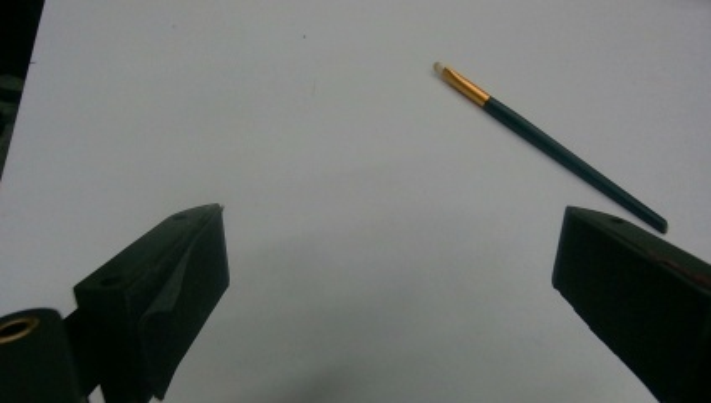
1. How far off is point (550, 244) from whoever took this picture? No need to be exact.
0.16 m.
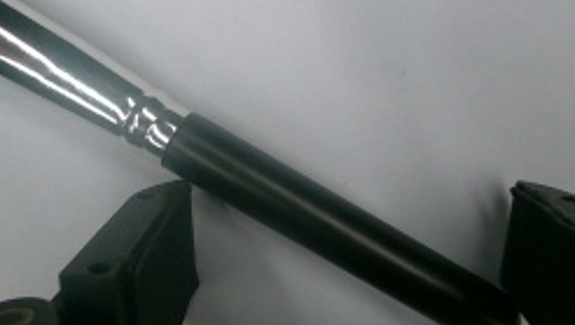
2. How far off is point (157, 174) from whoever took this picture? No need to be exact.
0.11 m.
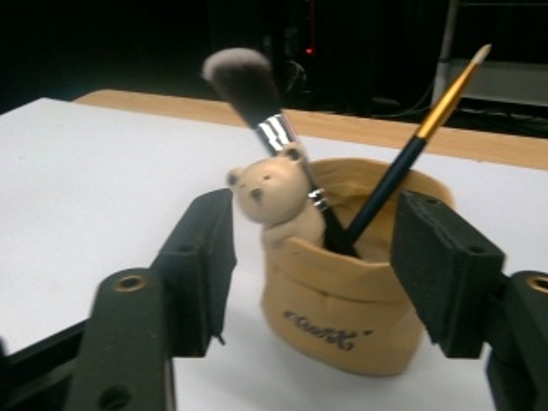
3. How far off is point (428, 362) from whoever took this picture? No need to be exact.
0.17 m.
